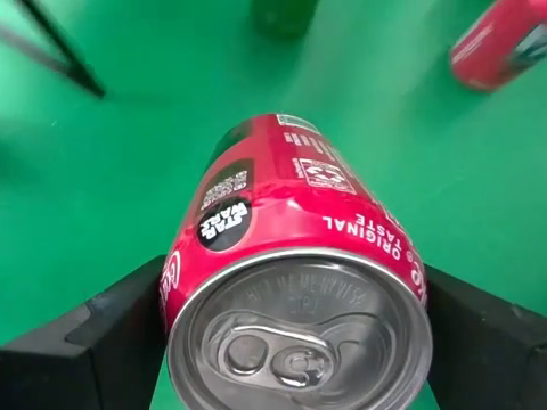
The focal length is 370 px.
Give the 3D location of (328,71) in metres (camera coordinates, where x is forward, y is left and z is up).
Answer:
(0.373, -0.055, 0.134)

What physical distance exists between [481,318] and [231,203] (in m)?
0.054

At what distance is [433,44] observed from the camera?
0.390m

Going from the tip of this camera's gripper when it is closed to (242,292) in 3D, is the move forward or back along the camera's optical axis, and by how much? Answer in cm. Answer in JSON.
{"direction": "back", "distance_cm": 3.8}

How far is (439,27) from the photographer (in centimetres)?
39.4

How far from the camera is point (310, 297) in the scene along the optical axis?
0.238 ft

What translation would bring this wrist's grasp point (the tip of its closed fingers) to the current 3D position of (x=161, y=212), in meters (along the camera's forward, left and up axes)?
(0.224, 0.107, 0.013)

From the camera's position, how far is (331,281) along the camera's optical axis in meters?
0.071

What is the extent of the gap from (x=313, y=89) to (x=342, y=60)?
4.3 cm

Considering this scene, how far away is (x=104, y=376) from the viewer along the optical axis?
0.202 feet

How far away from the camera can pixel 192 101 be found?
35.4cm

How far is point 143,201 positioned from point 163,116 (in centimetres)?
8.3

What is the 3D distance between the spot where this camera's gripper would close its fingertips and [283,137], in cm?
4.3

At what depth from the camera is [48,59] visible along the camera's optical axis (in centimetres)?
34.4

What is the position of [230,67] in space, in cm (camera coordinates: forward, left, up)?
(36.3, 4.3, 13.6)

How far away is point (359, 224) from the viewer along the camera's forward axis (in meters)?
0.075

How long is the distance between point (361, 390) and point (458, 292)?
30 mm

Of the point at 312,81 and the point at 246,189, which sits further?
the point at 312,81

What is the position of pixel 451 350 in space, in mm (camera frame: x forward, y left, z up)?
(82, -39, -32)

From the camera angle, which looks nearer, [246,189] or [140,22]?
[246,189]

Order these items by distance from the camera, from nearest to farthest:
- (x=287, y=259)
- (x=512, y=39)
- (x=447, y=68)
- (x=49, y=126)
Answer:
(x=287, y=259) → (x=512, y=39) → (x=49, y=126) → (x=447, y=68)

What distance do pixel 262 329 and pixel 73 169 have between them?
0.321 metres

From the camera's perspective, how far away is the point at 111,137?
0.340m

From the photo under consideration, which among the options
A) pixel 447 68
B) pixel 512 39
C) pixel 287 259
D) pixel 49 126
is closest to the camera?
pixel 287 259

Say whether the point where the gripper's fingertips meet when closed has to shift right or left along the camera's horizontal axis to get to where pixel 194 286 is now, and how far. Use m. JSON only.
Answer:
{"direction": "left", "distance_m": 0.020}

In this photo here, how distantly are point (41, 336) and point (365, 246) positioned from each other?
0.194 feet
